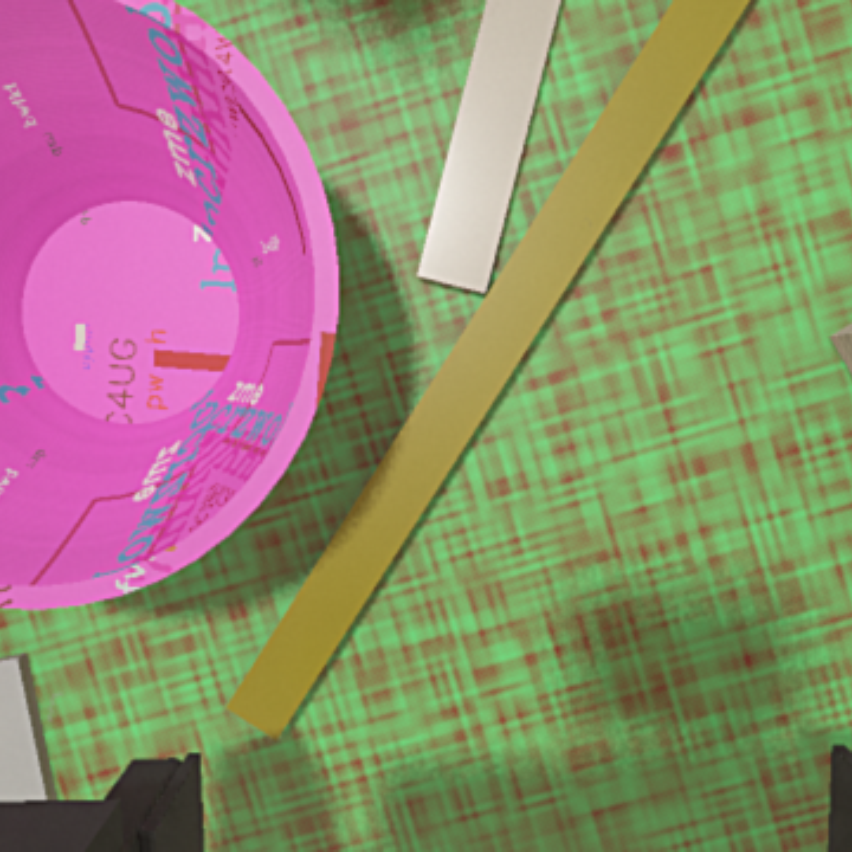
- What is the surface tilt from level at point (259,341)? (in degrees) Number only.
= 58
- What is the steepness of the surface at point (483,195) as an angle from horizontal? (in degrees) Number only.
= 0
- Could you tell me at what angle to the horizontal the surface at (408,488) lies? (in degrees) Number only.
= 0
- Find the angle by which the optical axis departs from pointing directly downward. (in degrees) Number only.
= 5
